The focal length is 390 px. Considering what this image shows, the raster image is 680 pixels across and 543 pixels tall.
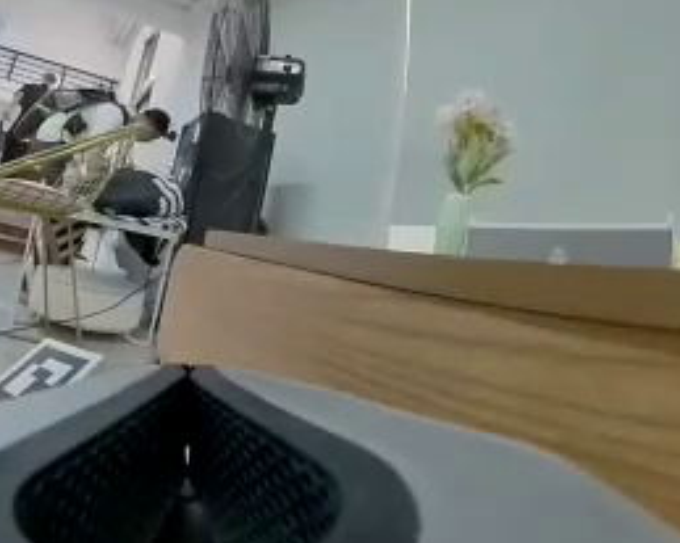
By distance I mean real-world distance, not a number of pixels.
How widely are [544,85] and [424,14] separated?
2.002 feet

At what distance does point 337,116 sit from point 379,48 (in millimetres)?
358

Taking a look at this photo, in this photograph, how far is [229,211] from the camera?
1.370 m

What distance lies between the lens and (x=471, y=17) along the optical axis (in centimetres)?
128.3

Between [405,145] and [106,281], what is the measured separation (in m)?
1.170

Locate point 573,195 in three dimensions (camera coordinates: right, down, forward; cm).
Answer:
(64.5, -17.8, 108.5)

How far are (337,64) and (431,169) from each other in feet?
2.599

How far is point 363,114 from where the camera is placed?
5.395ft

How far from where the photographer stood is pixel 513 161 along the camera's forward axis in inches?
47.48

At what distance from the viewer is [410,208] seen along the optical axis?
1.470 metres

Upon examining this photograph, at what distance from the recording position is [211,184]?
4.299 feet

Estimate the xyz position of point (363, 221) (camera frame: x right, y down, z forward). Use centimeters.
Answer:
(9.7, -19.4, 162.6)

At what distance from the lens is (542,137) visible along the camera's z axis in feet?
3.749

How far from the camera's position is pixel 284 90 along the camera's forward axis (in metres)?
1.208

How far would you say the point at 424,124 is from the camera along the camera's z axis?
1.433m

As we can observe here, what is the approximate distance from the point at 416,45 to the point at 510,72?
433 mm

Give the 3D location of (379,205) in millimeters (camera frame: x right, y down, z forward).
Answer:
(155, -246, 1568)
